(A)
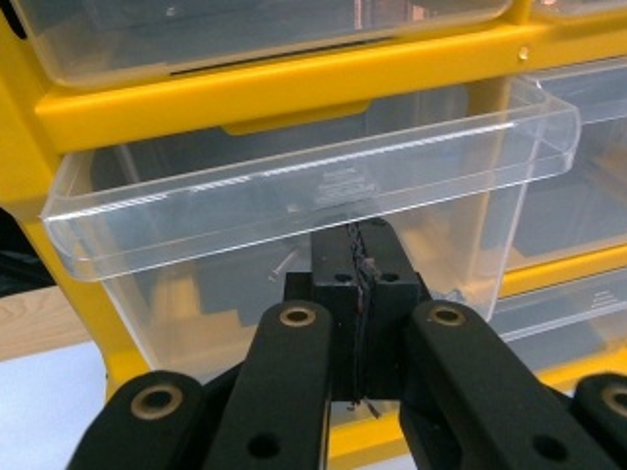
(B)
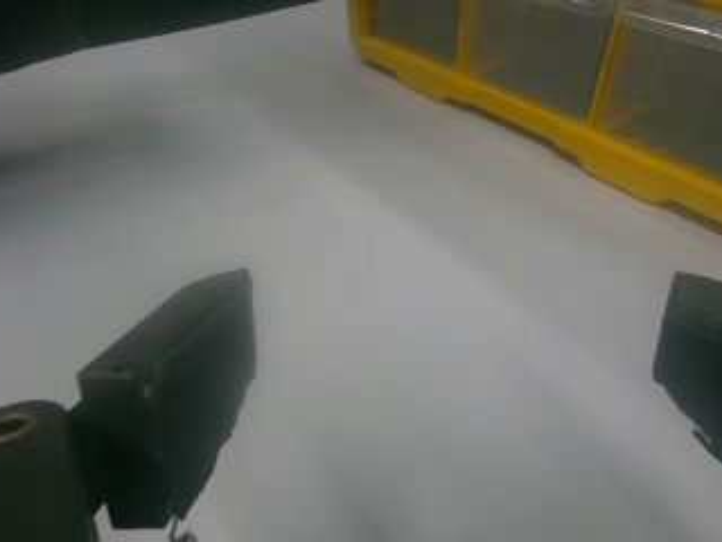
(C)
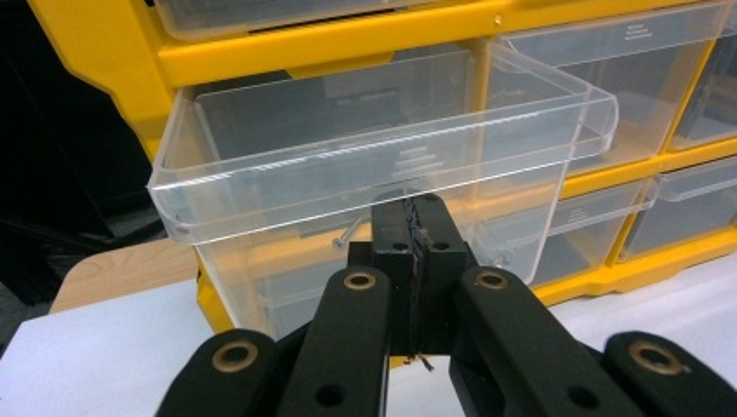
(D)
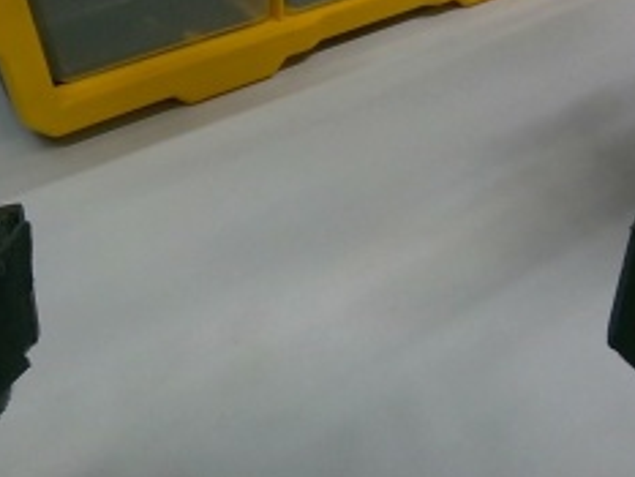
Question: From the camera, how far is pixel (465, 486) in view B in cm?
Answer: 17.3 cm

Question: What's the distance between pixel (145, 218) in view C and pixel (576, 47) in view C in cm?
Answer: 142.9 cm

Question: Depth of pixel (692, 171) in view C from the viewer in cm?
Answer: 22.9 cm

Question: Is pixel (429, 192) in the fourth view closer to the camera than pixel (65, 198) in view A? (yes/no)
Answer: no

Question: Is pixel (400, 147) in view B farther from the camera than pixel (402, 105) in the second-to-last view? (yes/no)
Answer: yes

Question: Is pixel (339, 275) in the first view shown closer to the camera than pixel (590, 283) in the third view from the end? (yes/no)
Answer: yes

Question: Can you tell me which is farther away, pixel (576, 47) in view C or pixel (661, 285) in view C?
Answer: pixel (661, 285) in view C

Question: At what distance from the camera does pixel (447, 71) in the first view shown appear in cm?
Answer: 11.1 cm

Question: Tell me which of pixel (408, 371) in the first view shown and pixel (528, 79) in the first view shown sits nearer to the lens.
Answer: pixel (408, 371) in the first view shown

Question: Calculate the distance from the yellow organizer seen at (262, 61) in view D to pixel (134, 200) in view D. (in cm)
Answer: 10.5 cm

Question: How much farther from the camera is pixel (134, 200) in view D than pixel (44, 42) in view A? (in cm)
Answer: 15.3 cm

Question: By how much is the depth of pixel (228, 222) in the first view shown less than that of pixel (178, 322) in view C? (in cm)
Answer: 21.9 cm

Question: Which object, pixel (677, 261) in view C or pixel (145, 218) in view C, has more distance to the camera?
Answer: pixel (145, 218) in view C

